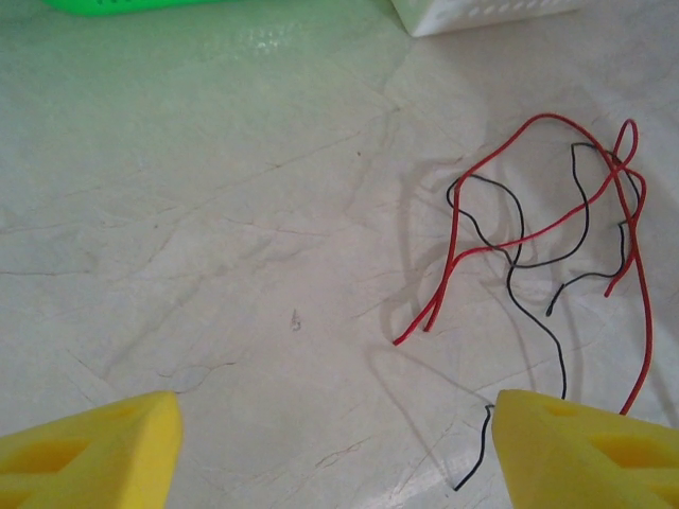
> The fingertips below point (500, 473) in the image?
no
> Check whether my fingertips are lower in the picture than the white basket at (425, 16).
yes
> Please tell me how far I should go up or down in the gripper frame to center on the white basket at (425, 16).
96 millimetres up
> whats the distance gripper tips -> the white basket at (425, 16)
~279 millimetres
